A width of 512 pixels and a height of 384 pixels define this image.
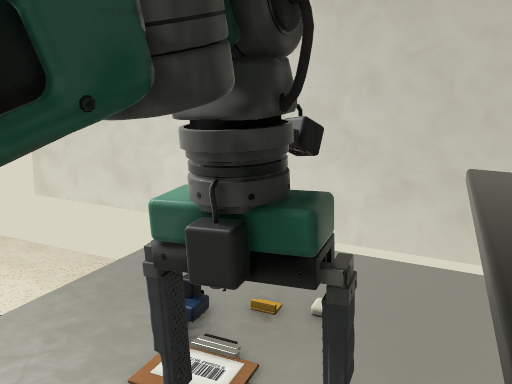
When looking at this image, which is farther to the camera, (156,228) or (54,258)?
(54,258)

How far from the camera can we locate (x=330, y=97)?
14.524 feet

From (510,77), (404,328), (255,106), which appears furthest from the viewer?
(510,77)

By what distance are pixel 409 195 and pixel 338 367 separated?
4256mm

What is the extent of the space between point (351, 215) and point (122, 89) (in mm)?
4502

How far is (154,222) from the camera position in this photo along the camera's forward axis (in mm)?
295

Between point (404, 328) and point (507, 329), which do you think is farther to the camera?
point (404, 328)

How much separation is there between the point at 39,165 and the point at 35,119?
6.488 meters

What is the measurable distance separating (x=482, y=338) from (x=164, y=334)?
1.026 m

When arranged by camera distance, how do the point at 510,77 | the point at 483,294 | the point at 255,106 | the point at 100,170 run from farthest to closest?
the point at 100,170 → the point at 510,77 → the point at 483,294 → the point at 255,106

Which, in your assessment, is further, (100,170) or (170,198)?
(100,170)

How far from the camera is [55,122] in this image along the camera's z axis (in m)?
0.152

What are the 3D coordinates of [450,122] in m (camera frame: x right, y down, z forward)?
(1.709, -0.611, 4.066)

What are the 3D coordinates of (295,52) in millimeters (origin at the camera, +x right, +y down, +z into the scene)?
(382, -1350, 4479)

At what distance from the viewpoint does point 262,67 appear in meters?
0.248

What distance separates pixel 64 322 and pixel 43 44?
1097mm

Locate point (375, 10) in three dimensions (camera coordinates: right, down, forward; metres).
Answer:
(1.068, -1.623, 4.138)

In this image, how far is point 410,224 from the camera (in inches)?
171.31

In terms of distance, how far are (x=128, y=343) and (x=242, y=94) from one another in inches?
35.88

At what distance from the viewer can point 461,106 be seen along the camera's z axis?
4.010m

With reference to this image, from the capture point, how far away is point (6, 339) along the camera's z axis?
40.21 inches

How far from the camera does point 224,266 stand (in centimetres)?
25.7

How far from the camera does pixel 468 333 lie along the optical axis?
113.7cm
